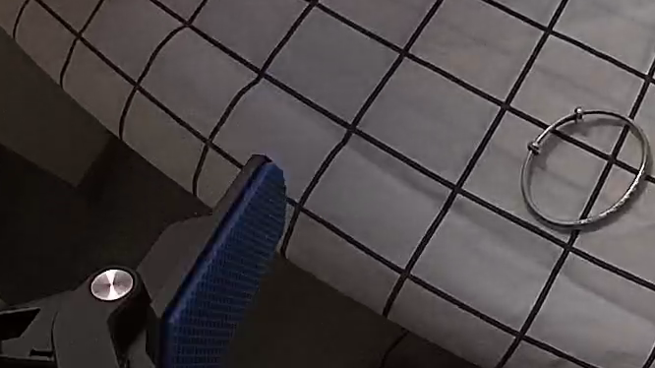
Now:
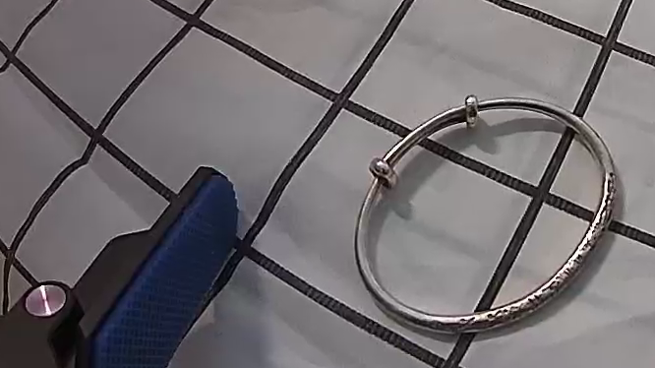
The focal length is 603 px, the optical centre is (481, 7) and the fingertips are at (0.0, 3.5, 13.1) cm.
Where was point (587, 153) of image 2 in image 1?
[635, 139]
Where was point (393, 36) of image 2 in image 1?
[531, 69]
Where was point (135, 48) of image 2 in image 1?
[367, 71]
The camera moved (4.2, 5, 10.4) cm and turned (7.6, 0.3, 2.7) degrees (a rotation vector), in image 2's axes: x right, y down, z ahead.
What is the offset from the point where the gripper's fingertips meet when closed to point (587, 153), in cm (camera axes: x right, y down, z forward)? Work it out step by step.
In image 1: (635, 139)
Lens distortion: small
Without the rotation = (635, 139) rotated by (-7.6, -0.3, -2.7) degrees = (646, 218)
Shift in y = 218 − 153 = 65 px
Pixels from centre = 218 − 7 = 211 px
Depth = (focal length × move down − pixels from centre × move ahead) ÷ shift = (603 × 5 − 211 × 10.4) ÷ 65 = (3015 − 2194.4) ÷ 65 = 820.6 ÷ 65 = 12.6 cm
Right of the camera = (x − centre x) × depth ÷ focal length = (587 − 481) × 12.6 ÷ 603 = 2.2 cm
Down from the camera = (y − centre y) × depth ÷ focal length = (153 − 7) × 12.6 ÷ 603 = 3.1 cm
Offset = (right, down, depth) − fingertips = (2.2, 3.1, 12.6) − (0.0, 3.5, 13.1) = (2.2, -0.4, -0.5) cm
Would the fingertips close on that exact spot? maybe
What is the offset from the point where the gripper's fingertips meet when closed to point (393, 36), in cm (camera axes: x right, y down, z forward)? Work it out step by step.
In image 1: (531, 69)
Lens distortion: small
Without the rotation = (531, 69) rotated by (-7.6, -0.3, -2.7) degrees = (534, 149)
Shift in x = 534 − 393 = 141 px
Pixels from centre = 534 − 481 = 53 px
Depth = (focal length × move right − pixels from centre × move ahead) ÷ shift = (603 × 4.2 − 53 × 10.4) ÷ 141 = (2532.6 − 551.2) ÷ 141 = 1981.4 ÷ 141 = 14.1 cm
Right of the camera = (x − centre x) × depth ÷ focal length = (393 − 481) × 14.1 ÷ 603 = -2.1 cm
Down from the camera = (y − centre y) × depth ÷ focal length = (36 − 7) × 14.1 ÷ 603 = 0.7 cm
Offset = (right, down, depth) − fingertips = (-2.1, 0.7, 14.1) − (0.0, 3.5, 13.1) = (-2.1, -2.8, 1.0) cm
Would the fingertips close on that exact spot? no
